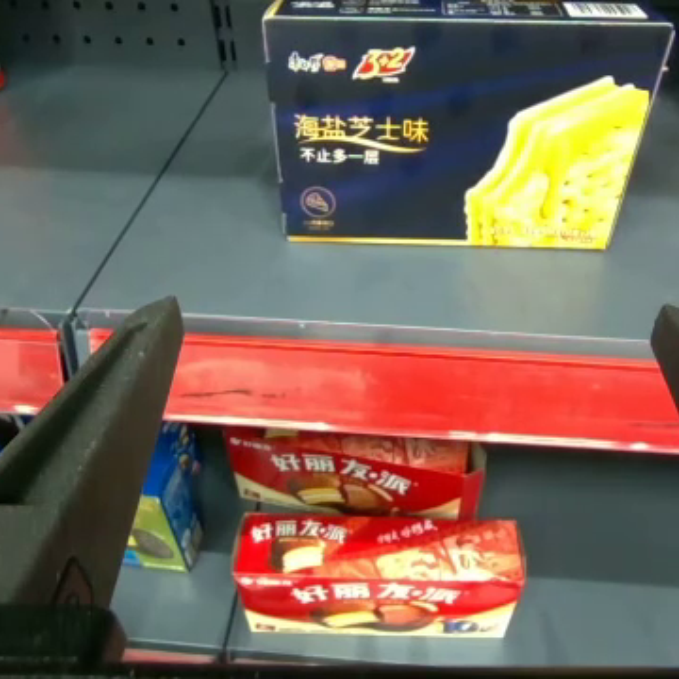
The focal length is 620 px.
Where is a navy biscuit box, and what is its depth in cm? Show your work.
Location: (466, 123)
Edges: (274, 125), (645, 125)
Span in the image = 645 − 274 = 371 px
Real span ≈ 16.8 cm
Depth = focal length × real span ÷ span in the image = 620 × 16.8 ÷ 371 = 28.1 cm
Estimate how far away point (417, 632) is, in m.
0.56
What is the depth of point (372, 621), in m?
0.54
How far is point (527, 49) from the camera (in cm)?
25.6
